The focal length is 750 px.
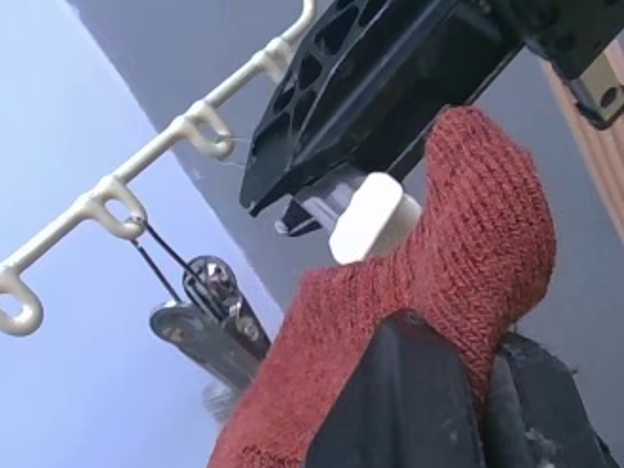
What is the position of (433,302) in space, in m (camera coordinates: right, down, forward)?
(0.014, 0.008, 0.085)

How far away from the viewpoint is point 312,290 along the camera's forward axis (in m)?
0.120

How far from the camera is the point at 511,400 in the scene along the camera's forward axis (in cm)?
7.1

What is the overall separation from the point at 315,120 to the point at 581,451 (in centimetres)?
10.0

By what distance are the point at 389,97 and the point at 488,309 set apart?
7.3cm

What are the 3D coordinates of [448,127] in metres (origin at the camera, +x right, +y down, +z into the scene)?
(0.018, -0.014, 0.099)

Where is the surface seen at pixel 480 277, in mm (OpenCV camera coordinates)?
(19, 5, 84)

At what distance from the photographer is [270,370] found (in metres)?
0.125

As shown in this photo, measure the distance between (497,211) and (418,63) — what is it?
0.067 metres

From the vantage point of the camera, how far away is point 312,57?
0.530ft

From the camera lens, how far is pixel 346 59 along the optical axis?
14.9 cm

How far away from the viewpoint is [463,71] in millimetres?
149

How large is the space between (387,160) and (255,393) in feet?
0.183

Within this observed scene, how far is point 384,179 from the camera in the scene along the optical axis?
145 millimetres

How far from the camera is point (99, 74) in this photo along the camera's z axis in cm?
101.1

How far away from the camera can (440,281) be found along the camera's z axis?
0.086 m
